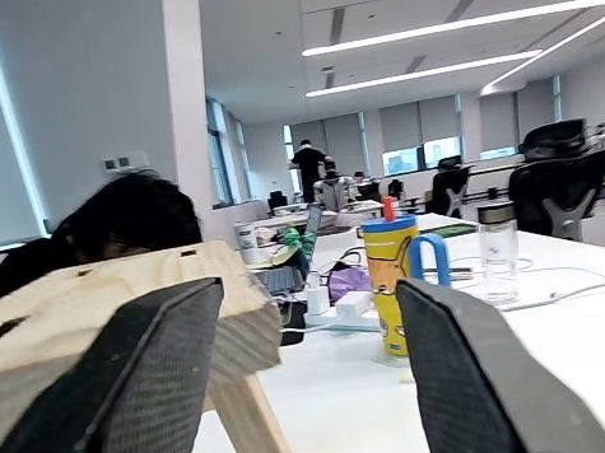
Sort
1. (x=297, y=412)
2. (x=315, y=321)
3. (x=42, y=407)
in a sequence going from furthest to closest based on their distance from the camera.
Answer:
(x=315, y=321) > (x=297, y=412) > (x=42, y=407)

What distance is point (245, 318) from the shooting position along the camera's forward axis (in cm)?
12.9

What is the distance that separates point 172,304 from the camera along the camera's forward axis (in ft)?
0.240

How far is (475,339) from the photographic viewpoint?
6.3cm

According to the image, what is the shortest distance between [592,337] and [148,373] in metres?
0.640

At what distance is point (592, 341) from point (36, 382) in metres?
0.631

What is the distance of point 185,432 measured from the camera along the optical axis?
2.92 inches

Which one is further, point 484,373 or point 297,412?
point 297,412

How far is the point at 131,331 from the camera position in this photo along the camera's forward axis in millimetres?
66

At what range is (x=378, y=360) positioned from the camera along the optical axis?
0.564 m

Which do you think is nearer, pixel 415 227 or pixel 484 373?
pixel 484 373

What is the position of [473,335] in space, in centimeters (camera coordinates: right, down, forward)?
(2.9, 1.8, 6.4)

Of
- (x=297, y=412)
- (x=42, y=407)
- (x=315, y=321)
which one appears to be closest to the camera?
(x=42, y=407)

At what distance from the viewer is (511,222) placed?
2.285ft

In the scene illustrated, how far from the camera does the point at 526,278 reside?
31.93 inches

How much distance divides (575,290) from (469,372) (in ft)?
2.628

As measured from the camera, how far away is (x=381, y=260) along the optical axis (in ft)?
1.813

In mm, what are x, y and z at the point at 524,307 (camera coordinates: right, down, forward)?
(388, 142, 664)

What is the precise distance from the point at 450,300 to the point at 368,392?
1.503 feet

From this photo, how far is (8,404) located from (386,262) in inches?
19.17

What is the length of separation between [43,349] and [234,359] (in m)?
0.060

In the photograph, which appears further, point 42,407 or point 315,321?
point 315,321

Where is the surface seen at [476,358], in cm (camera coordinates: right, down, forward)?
(2.7, 2.1, 5.9)
